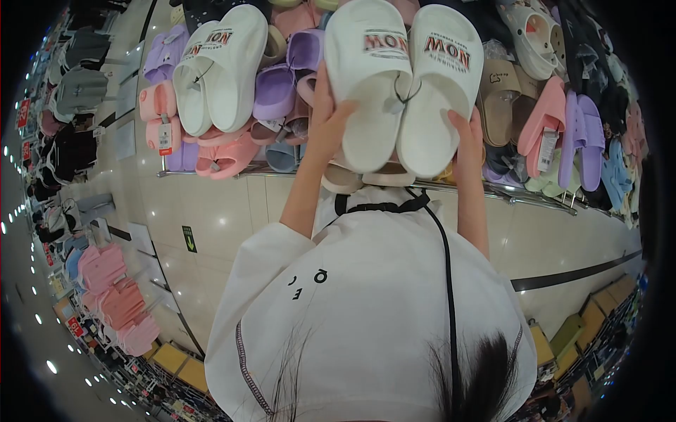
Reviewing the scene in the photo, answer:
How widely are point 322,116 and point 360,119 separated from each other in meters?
0.057

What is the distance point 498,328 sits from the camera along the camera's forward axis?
0.449ft

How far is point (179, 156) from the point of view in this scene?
23.50 inches

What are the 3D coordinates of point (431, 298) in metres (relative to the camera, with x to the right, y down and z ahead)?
(0.100, 0.082, 0.175)

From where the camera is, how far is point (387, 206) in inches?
14.88

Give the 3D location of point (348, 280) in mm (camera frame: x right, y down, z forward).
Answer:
(22, 65, 197)

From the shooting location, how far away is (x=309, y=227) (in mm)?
348

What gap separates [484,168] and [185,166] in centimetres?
94.6

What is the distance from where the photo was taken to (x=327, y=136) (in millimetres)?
269

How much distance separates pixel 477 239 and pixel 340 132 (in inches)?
10.57

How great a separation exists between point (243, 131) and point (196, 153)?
213 mm

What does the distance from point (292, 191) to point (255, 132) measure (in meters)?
0.275

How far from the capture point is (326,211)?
1.473 ft

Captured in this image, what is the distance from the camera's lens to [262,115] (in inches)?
14.87

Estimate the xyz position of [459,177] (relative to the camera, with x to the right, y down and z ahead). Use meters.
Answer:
(0.194, -0.050, 0.268)

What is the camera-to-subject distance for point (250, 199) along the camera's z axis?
153.4cm

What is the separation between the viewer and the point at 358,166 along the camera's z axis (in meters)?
0.314
